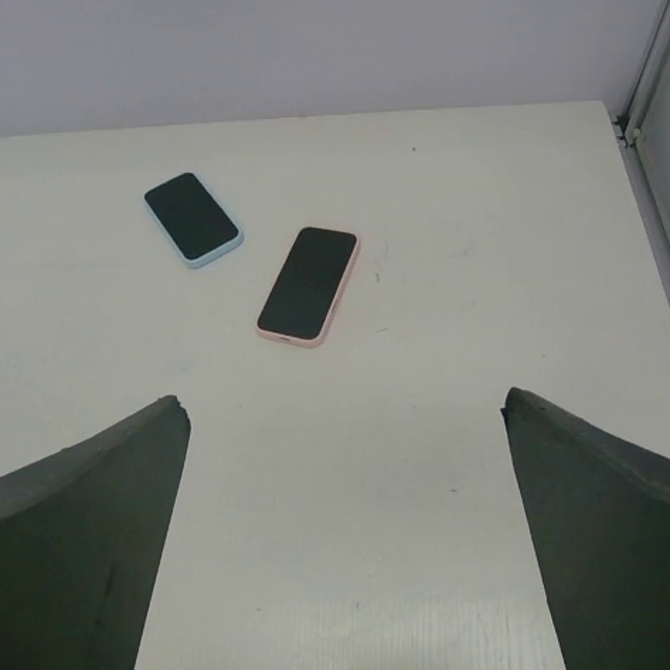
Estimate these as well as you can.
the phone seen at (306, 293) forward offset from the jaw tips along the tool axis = 12.6in
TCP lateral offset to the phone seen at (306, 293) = 1.7in left
